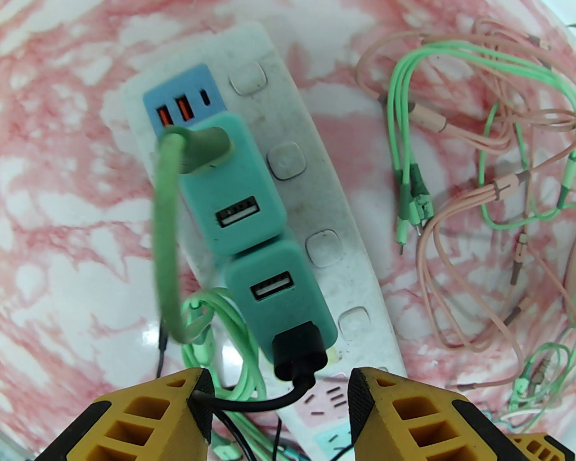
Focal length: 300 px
measured depth of the white power strip at (315, 180) = 5 in
camera range to the point at (327, 205) = 5 in
the white power strip at (315, 180) distance from the point at (71, 116) = 6 in
camera depth of the point at (249, 96) = 5 in
